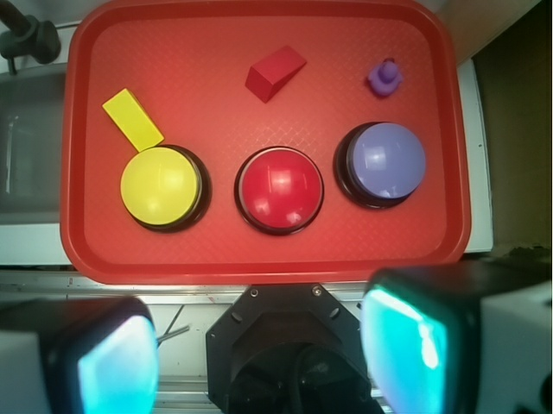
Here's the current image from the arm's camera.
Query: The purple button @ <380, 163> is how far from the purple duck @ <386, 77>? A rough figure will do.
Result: 0.09 metres
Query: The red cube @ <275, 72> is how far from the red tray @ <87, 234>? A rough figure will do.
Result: 0.25 metres
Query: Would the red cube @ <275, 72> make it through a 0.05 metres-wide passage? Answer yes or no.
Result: yes
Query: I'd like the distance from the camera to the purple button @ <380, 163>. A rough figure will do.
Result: 0.26 metres
